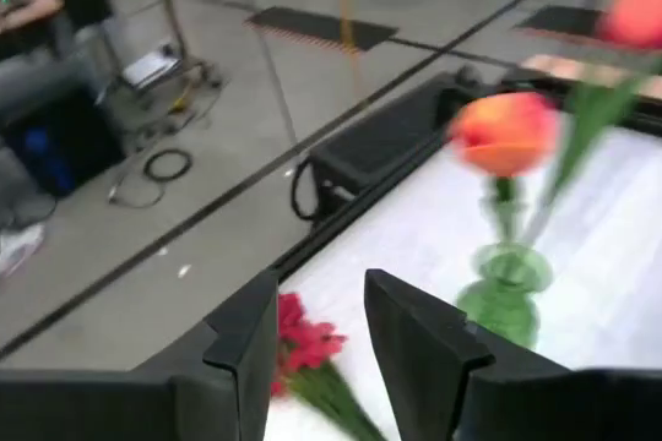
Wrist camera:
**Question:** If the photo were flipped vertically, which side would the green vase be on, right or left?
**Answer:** right

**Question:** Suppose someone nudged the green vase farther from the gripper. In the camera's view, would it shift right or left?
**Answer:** right

